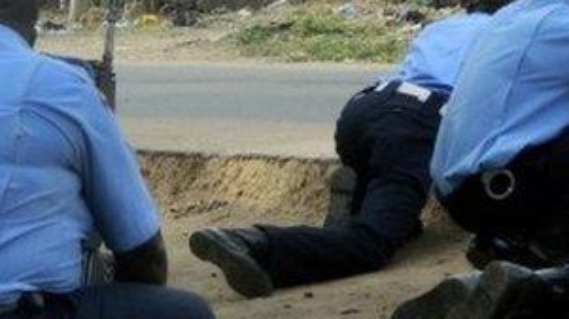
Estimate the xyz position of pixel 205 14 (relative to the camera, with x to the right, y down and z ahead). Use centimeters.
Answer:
(-92, -168, 4294)

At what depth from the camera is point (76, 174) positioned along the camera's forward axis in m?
7.78

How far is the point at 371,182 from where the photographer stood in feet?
48.6

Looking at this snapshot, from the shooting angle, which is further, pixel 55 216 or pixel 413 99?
pixel 413 99

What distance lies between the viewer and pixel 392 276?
14.6 meters

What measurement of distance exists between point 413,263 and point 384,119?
2.06 feet

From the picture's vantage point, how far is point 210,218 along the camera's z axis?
17119mm

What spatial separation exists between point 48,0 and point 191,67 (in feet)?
60.4

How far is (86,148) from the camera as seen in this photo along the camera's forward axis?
7768 mm

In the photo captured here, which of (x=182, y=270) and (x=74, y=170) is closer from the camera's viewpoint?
(x=74, y=170)

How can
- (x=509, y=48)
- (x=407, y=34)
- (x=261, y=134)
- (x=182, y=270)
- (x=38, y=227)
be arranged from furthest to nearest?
1. (x=407, y=34)
2. (x=261, y=134)
3. (x=182, y=270)
4. (x=509, y=48)
5. (x=38, y=227)

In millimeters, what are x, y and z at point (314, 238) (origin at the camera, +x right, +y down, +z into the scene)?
(117, 308, 14371)

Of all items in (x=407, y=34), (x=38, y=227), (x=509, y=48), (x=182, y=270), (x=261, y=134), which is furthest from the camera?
(x=407, y=34)

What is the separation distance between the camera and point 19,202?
302 inches

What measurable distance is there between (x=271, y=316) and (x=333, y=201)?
5.51ft

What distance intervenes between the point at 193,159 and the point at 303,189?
4.46ft

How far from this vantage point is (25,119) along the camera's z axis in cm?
769

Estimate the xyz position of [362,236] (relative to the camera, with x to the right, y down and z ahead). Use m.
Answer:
(0.30, 0.30, 14.54)

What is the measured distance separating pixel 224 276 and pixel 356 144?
0.76 meters

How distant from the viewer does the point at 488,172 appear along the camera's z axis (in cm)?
1296

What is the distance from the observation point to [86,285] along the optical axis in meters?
8.06

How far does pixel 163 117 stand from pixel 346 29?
1313 cm

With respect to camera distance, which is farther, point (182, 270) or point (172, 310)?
point (182, 270)
